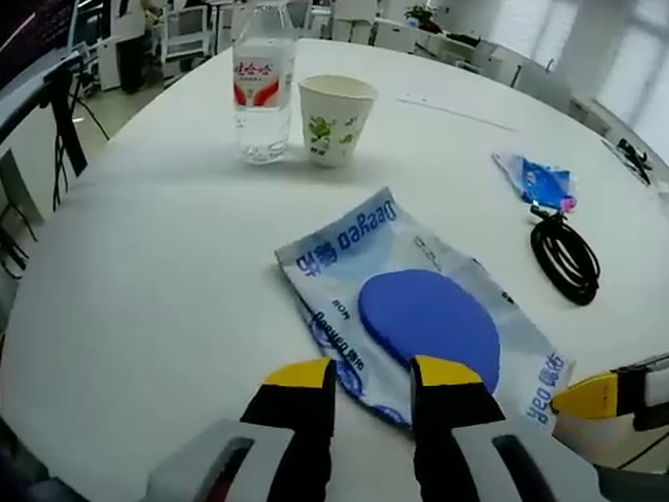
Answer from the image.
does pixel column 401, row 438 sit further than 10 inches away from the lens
no
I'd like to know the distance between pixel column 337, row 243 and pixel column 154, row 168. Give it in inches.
approximately 8.9 inches
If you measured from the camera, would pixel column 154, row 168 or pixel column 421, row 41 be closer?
pixel column 154, row 168
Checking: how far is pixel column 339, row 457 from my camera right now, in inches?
approximately 4.8 inches
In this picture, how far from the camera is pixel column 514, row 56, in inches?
approximately 91.4 inches
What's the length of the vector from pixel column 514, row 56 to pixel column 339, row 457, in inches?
approximately 160.0 inches
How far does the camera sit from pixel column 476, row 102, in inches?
approximately 21.0 inches
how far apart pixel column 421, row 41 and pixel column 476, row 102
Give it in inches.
approximately 117.2 inches
